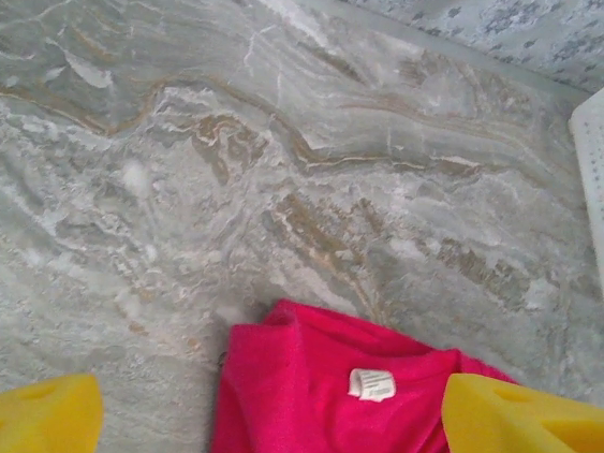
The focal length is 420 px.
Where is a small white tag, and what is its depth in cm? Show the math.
Pixel: (369, 384)
Edge pixels: (350, 384), (395, 387)
Span in the image = sqrt((395 - 350)^2 + (387 - 384)^2) = 45 px
Actual span ≈ 3.0 cm
Distance = focal length * actual span / span in the image = 420 * 3.0 / 45 = 28.0 cm
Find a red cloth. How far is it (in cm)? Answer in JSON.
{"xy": [293, 437], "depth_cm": 23.5}
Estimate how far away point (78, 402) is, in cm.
8.4
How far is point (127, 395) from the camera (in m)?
0.233
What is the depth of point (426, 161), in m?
0.370
